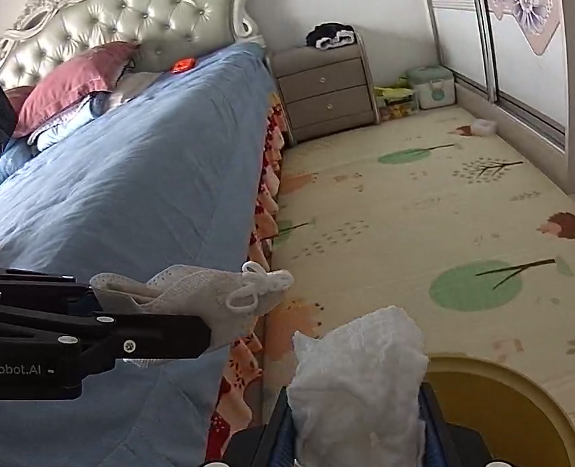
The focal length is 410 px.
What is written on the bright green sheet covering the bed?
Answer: The bed's cover is blue, not green, and no writing is visible on it.
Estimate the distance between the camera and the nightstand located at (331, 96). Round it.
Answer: 6 feet
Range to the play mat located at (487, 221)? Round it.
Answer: 3 feet
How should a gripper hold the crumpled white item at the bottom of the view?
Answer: Pinch it gently but securely, since it looks soft and could tear or slip.
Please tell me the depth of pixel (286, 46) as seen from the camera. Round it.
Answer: 7 feet
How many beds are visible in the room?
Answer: There is one bed.
